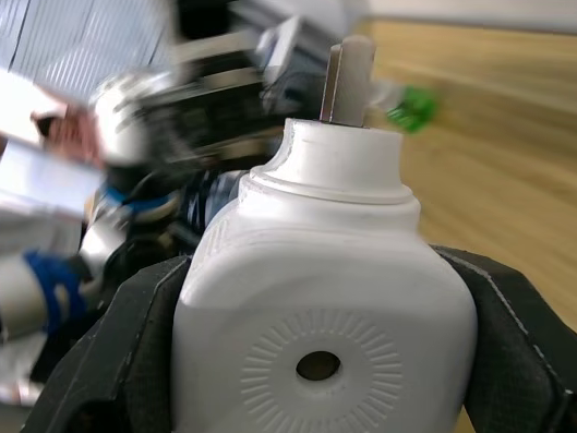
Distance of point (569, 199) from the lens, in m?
Around 0.295 m.
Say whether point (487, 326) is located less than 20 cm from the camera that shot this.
Yes.
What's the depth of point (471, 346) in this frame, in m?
Around 0.078 m.
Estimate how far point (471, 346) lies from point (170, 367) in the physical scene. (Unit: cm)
Around 5.5 cm.
